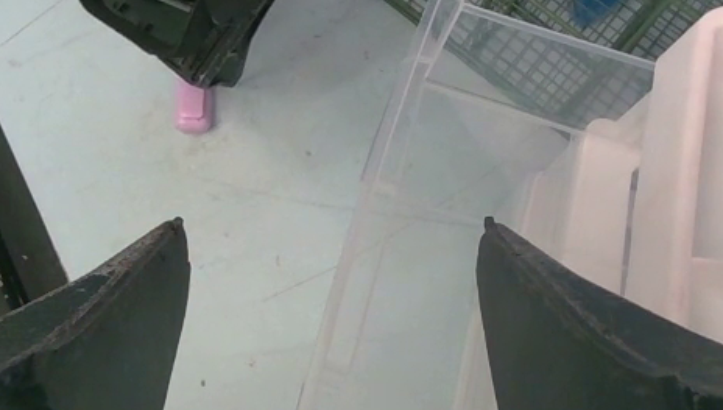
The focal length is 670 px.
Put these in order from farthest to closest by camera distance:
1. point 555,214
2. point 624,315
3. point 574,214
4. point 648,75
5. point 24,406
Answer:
1. point 555,214
2. point 574,214
3. point 648,75
4. point 624,315
5. point 24,406

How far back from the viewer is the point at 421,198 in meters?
0.449

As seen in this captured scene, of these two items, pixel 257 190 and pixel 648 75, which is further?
pixel 257 190

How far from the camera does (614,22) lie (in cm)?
52.3

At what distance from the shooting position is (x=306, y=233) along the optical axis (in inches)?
16.91

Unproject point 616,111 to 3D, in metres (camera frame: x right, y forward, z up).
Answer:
(0.114, 0.303, 0.042)

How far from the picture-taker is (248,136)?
446mm

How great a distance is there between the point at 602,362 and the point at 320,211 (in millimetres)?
358

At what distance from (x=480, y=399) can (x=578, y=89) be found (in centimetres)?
20.4

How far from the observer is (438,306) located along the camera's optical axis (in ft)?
1.399

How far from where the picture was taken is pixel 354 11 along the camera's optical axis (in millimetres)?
493

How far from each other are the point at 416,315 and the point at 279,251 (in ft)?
0.308

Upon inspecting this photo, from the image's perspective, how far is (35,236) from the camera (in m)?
0.404

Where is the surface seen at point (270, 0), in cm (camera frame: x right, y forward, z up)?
(-4.1, 29.2, 9.1)

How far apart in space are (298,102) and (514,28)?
21.9cm

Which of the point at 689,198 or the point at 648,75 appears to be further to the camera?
the point at 648,75

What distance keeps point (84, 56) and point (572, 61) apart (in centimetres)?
32.6

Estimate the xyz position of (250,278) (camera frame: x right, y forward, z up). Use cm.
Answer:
(-6.9, 41.4, -4.4)

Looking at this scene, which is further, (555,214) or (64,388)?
(555,214)

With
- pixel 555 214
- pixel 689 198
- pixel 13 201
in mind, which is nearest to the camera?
pixel 689 198

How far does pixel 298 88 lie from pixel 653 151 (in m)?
0.272

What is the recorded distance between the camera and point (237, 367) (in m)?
0.396

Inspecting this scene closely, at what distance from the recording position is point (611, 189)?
0.314 meters
